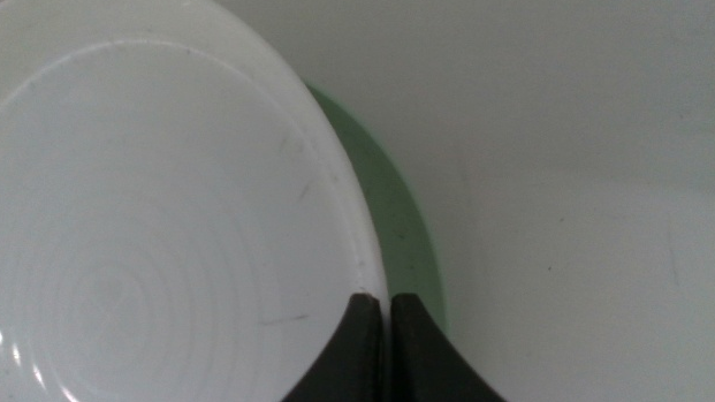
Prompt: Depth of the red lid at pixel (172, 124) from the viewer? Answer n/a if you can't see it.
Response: n/a

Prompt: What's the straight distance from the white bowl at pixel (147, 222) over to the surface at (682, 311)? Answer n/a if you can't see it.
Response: 15.8 cm.

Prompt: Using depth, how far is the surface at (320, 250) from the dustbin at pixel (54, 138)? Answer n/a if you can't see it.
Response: n/a

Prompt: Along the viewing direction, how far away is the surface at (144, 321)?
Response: 15.3 cm.

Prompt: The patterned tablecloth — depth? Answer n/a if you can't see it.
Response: n/a

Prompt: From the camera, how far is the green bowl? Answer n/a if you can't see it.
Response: 17.6 cm.

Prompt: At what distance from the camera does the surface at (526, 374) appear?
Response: 16.2 cm.

